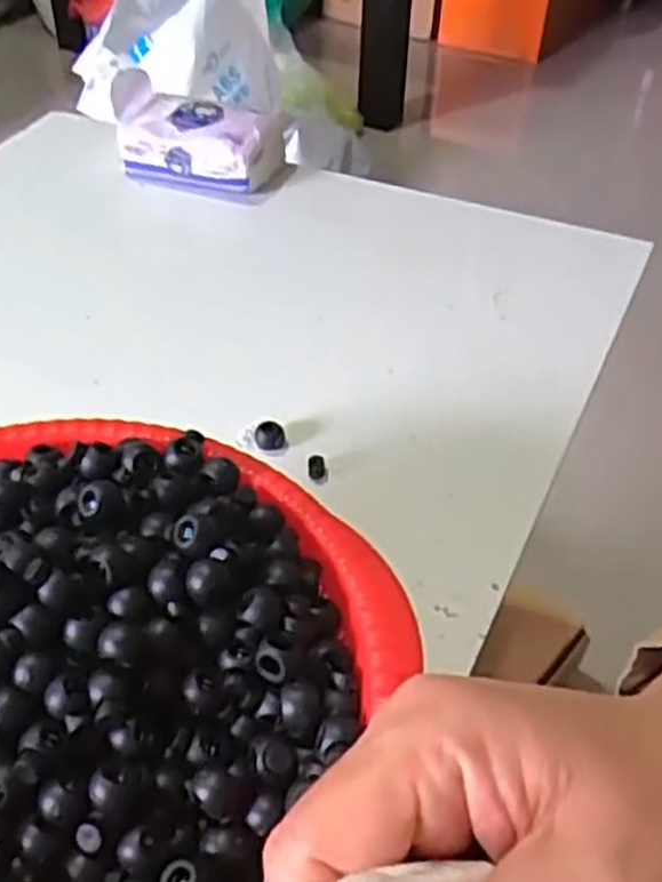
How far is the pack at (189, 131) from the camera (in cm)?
68.4
